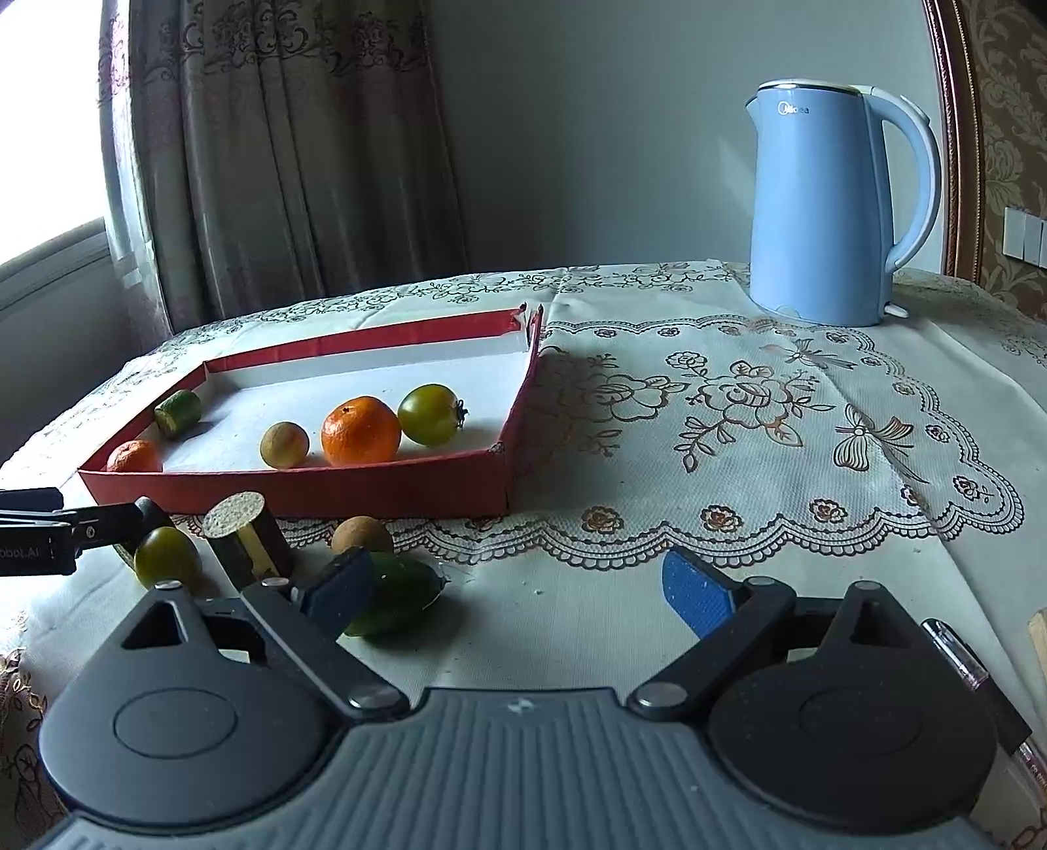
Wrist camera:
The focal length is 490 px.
Splitting the picture with one vertical line so the pale blue jug at (x=826, y=255) and the green tomato at (x=430, y=414) land on different sides, which side gets the pale blue jug at (x=826, y=255): right or left? right
Were the pale blue jug at (x=826, y=255) and the green fruit at (x=409, y=586) swapped, would the camera then see the pale blue jug at (x=826, y=255) to the left or right of the green fruit at (x=409, y=586)? left
Assuming grippers parked at each side edge of the image and the closer one picks things up, will the left gripper pick up the round brown fruit at (x=285, y=444)? yes
To drag the round brown fruit at (x=285, y=444) toward the middle of the image, which side of it do you hold, right or left? right
